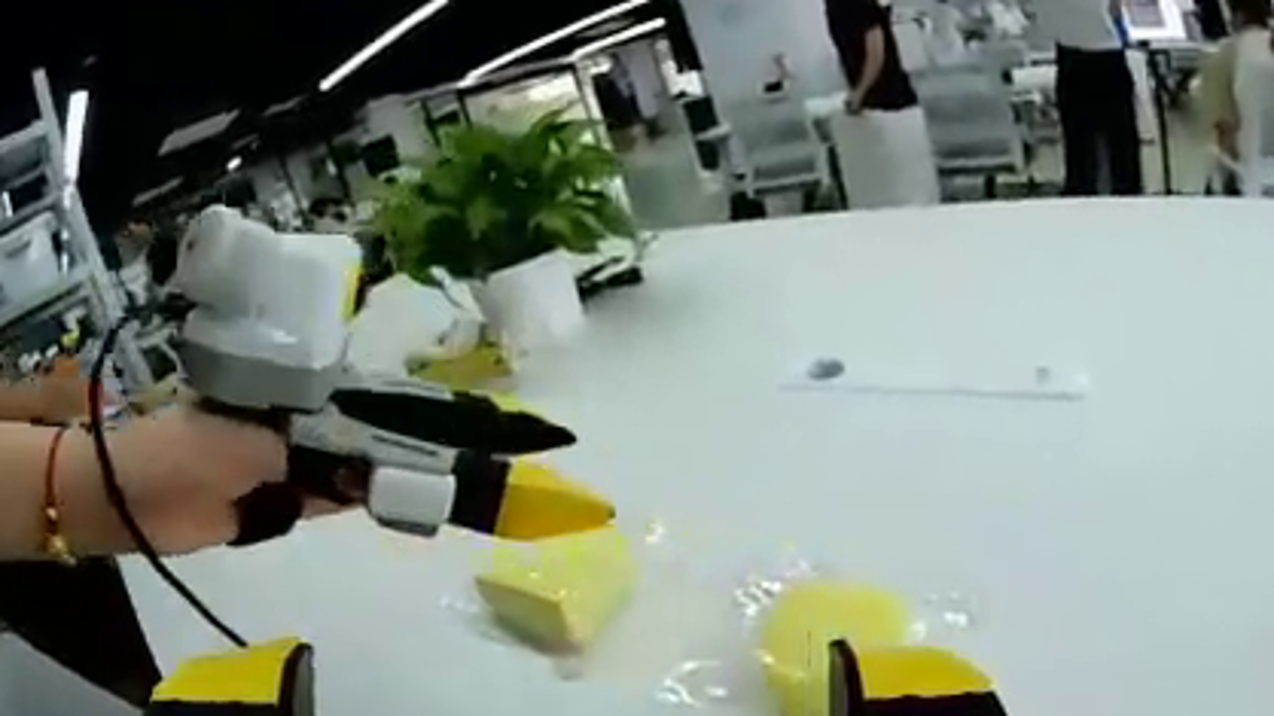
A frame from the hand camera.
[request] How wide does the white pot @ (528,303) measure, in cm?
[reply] 12.9 centimetres.
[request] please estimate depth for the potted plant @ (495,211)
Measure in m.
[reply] 0.763 metres.
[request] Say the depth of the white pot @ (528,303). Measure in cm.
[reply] 87.3 centimetres.
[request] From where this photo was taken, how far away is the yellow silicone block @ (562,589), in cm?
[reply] 37.1 centimetres.
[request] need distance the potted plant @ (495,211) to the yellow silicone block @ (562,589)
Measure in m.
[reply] 0.515 metres.
